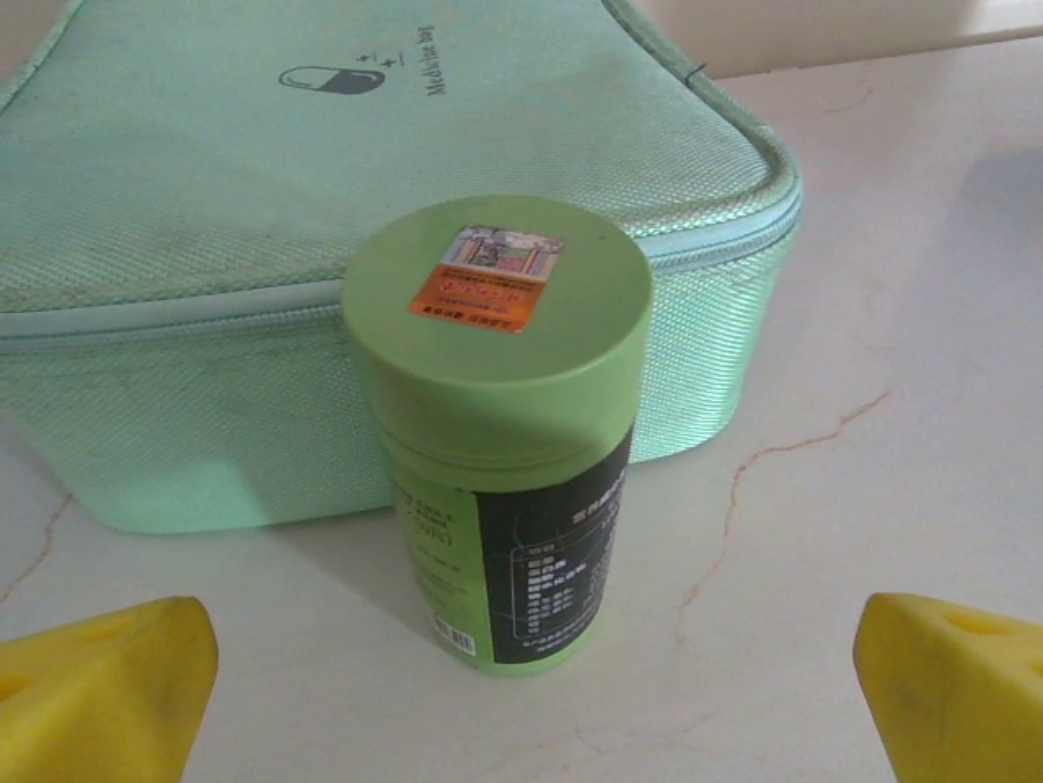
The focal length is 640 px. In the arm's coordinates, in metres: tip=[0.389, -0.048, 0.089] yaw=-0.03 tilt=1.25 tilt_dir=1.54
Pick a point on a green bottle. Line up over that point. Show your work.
Green bottle: pixel (497, 441)
Spot straight below the gripper: (532, 775)
Error right in the picture ≈ -0.006 m
Error up in the picture ≈ 0.018 m
Picture right, in the arm's axes = (cos(yaw), sin(yaw)) = (cos(-0.03), sin(-0.03)) = (1.000, -0.030)
Picture up, in the arm's axes = (-sin(yaw), cos(yaw)) = (0.030, 1.000)
Move = error right · picture right + error up · picture up = -0.006 · (1.000, -0.030) + 0.018 · (0.030, 1.000) = (-0.005, 0.018) m
Target = tip + move = (0.389, -0.048) + (-0.005, 0.018) = (0.384, -0.030) m
Distance to move = √((-0.005)² + 0.018²) = 0.019 m
Lined up before moving (within 0.02 m)? 0.019 < 0.02, so yes
